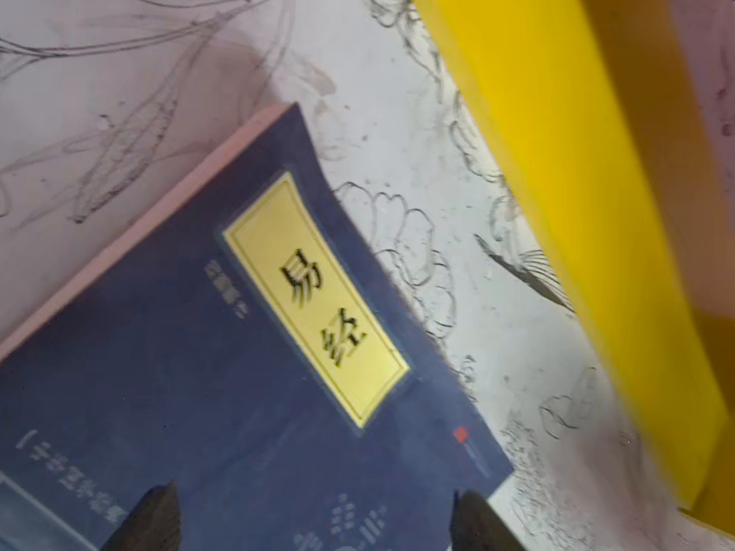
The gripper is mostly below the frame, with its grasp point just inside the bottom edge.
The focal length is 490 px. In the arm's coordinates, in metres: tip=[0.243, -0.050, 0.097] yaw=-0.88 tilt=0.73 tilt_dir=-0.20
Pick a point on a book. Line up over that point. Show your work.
Book: at (232, 363)
Spot straight below the gripper: (190, 419)
Offset right in the picture ≈ 0.014 m
Offset up in the picture ≈ 0.013 m
Picture right, in the arm's axes = (cos(yaw), sin(yaw)) = (cos(-0.88), sin(-0.88)) = (0.637, -0.771)
Picture up, in the arm's axes = (-sin(yaw), cos(yaw)) = (0.771, 0.637)
Move = offset right * picture right + offset up * picture up = 0.014 * (0.637, -0.771) + 0.013 * (0.771, 0.637) = (0.019, -0.003) m
Goal = tip + move = (0.243, -0.050) + (0.019, -0.003) = (0.262, -0.053) m
Length of the move = sqrt(0.019^2 + (-0.003)^2) = 0.019 m
Lined up to begin with (within 0.02 m)? 0.019 < 0.02, so yes
